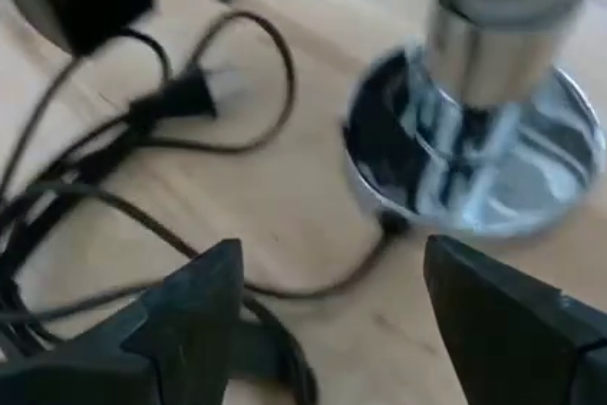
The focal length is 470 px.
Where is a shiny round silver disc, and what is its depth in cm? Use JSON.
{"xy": [481, 173], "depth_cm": 17.1}
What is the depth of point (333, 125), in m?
0.209
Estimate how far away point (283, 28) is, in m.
0.249
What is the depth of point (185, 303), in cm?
7.0
